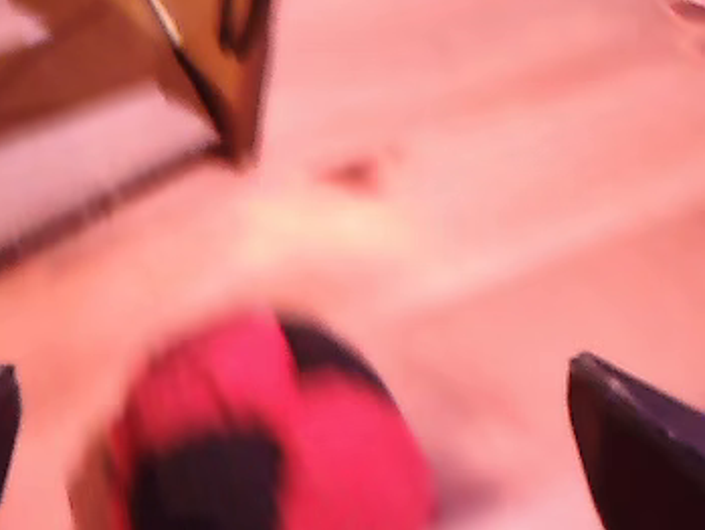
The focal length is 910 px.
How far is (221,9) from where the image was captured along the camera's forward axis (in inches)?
7.96

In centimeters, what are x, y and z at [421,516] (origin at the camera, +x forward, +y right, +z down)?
(15.0, 1.0, 3.9)

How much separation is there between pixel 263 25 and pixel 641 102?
0.129 metres

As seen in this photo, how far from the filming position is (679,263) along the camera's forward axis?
23.8cm

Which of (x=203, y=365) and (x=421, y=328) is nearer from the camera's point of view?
(x=203, y=365)

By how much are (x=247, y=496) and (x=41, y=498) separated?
5.5 cm

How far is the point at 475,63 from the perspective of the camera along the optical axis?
0.274m

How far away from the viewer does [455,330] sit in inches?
8.38

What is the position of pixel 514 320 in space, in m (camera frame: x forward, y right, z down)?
(0.218, 0.037, 0.013)

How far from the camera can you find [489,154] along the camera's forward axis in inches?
9.87

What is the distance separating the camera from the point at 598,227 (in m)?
0.241

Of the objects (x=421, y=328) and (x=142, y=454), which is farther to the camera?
(x=421, y=328)

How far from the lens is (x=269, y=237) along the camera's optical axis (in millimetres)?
219

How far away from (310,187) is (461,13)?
3.71 inches

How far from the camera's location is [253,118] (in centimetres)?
22.1

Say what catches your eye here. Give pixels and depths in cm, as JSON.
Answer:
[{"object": "footbag", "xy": [261, 502], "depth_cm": 13.8}]

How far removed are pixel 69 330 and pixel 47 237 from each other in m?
0.025
